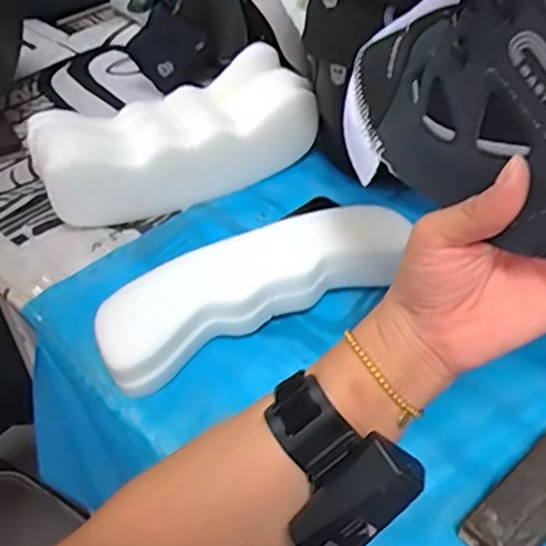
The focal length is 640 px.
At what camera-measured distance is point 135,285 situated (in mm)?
496

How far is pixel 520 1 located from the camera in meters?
0.254

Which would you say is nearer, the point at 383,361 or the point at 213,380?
the point at 383,361

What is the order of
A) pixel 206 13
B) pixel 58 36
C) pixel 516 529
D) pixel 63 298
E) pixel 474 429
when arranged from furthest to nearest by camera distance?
pixel 58 36
pixel 206 13
pixel 63 298
pixel 474 429
pixel 516 529

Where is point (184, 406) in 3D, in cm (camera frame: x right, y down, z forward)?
(-6.6, 9.9, 47.0)

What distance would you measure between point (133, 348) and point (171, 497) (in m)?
0.129

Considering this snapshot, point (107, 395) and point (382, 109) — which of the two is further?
point (107, 395)

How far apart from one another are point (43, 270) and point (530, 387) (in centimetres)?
41.1

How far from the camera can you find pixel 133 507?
0.356 meters

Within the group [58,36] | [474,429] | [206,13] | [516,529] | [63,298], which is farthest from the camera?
[58,36]

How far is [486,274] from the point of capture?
1.061 feet

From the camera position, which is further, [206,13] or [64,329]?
[206,13]

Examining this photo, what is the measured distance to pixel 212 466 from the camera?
0.357 metres

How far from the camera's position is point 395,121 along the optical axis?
37.6 centimetres

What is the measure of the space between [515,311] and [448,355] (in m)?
0.040

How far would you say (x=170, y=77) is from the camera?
0.781m

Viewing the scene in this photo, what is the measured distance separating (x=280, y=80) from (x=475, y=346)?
1.303ft

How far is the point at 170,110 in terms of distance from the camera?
2.076 ft

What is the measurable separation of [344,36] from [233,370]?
0.960 feet

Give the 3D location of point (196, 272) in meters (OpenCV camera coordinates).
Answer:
(-0.059, 0.000, 0.497)

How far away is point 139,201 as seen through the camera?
636mm

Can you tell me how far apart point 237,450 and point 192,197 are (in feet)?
1.194

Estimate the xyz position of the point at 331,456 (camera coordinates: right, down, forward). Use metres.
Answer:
(0.030, 0.096, 0.335)
